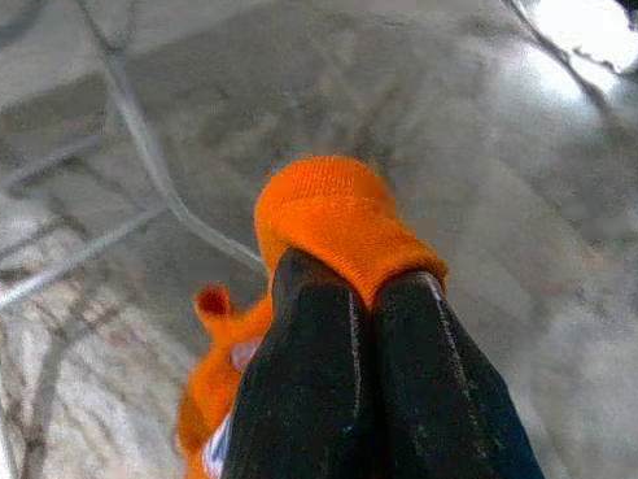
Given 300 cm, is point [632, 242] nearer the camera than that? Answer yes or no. Yes.
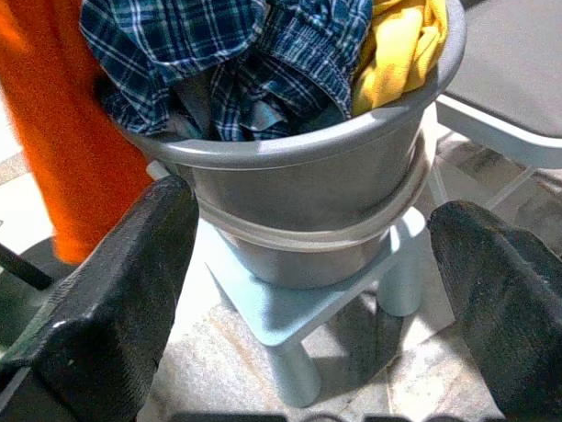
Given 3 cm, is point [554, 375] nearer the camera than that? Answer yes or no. No.
